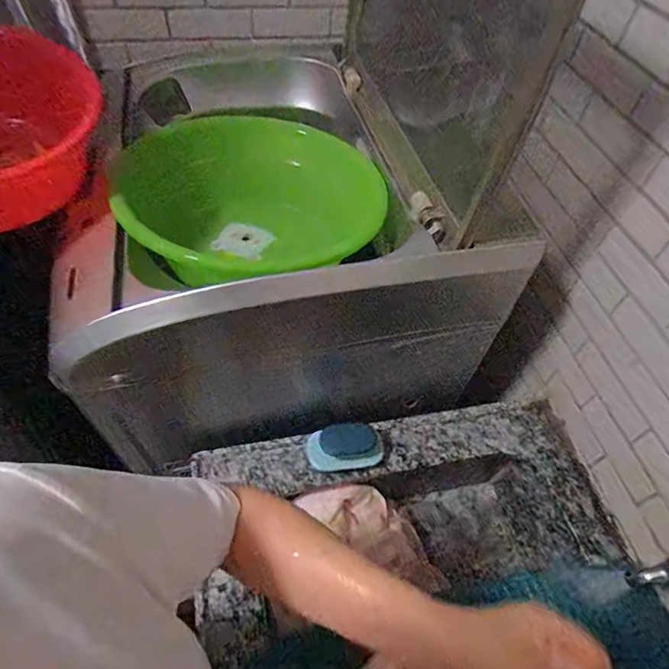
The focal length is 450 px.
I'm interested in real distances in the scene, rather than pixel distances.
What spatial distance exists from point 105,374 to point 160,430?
0.468ft

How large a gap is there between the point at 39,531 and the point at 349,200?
0.880m

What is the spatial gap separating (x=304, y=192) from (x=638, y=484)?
75.8 cm

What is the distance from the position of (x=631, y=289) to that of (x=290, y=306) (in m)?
0.445

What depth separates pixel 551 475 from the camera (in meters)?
0.727

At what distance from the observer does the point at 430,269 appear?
0.537m

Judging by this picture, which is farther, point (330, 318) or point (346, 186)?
point (346, 186)

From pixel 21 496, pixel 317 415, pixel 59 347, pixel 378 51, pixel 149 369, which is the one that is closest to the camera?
pixel 21 496

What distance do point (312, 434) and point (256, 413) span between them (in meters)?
0.099

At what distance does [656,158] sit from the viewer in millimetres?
530

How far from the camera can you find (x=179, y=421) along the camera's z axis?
648 mm

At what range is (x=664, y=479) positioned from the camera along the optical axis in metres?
0.586

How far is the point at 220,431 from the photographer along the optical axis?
2.239 ft

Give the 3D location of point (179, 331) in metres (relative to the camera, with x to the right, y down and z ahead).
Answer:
(-0.173, -0.004, 0.506)

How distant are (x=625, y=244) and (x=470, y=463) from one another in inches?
18.49

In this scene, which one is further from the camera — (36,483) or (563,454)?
(563,454)

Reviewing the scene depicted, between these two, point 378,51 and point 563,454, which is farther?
point 378,51

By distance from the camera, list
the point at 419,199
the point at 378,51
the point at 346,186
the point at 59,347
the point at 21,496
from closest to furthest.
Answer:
1. the point at 21,496
2. the point at 59,347
3. the point at 419,199
4. the point at 378,51
5. the point at 346,186

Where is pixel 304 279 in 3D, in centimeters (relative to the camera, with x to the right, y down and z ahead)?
(-3.3, -6.0, 50.0)

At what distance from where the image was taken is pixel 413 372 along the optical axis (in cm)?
69.2

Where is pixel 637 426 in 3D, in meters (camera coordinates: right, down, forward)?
(0.415, 0.126, 0.622)

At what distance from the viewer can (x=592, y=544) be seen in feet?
2.180

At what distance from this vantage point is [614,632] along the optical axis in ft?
1.983
